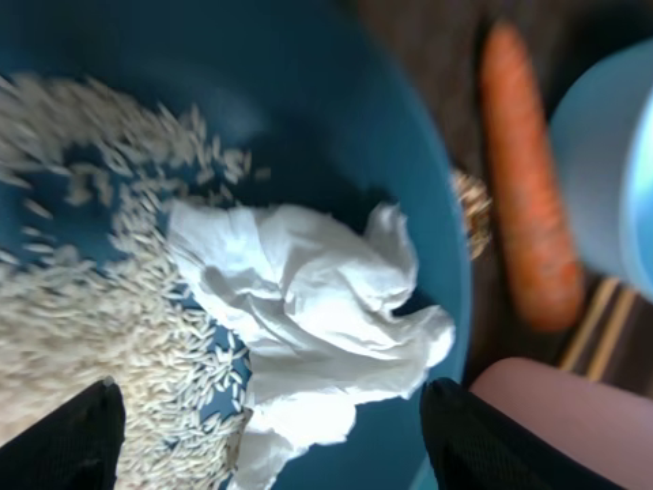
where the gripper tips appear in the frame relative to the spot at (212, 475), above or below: above
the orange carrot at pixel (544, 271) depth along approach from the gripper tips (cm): 9.3
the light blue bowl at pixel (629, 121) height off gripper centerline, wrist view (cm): up by 4.3
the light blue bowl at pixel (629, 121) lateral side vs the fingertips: right
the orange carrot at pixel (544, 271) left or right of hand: right
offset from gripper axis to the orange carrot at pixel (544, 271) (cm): right by 11.6 / down by 2.0
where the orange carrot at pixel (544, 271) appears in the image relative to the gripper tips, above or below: above
